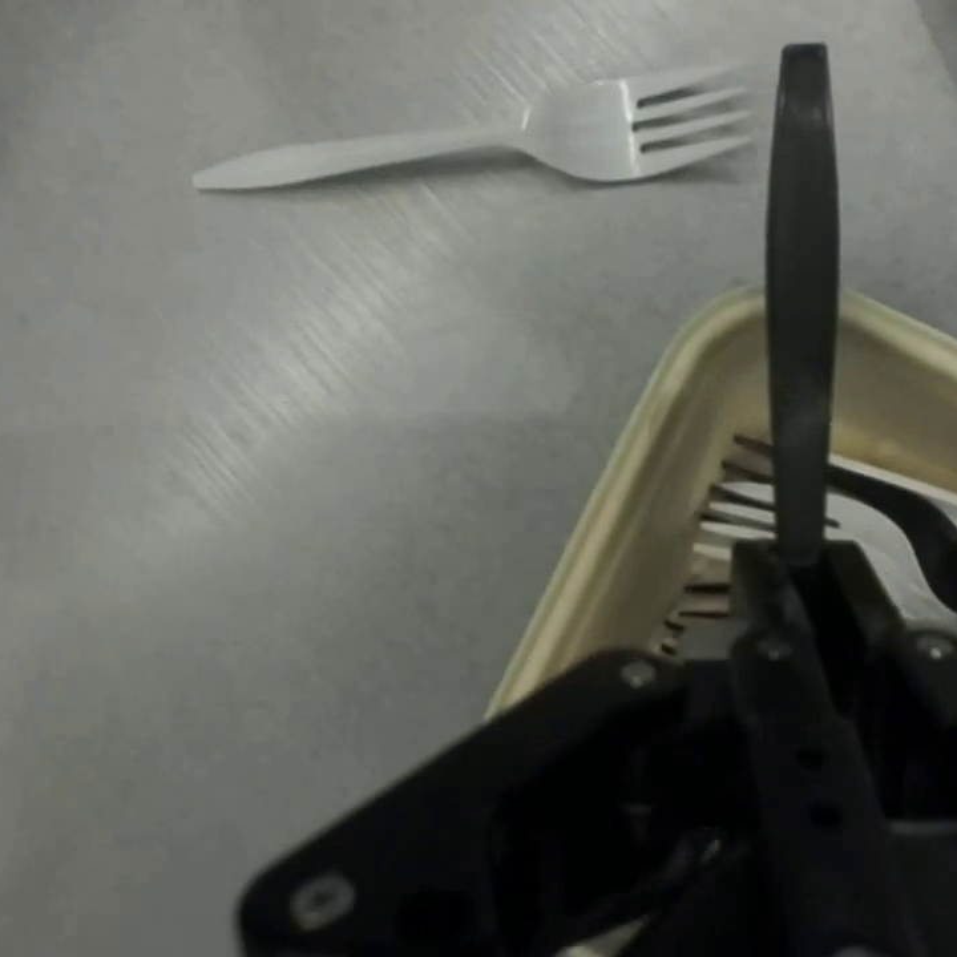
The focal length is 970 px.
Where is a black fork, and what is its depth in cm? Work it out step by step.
Position in the image: (802, 293)
Edges: (766, 305), (839, 305)
Size in pixels = 839 − 766 = 73 px
Physical size ≈ 1.2 cm
Distance = focal length × physical size ÷ size in pixels = 970 × 1.2 ÷ 73 = 15.9 cm
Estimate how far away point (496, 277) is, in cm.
24.7
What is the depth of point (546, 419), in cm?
24.9
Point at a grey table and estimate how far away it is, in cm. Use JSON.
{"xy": [158, 558], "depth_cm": 27.6}
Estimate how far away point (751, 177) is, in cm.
23.2
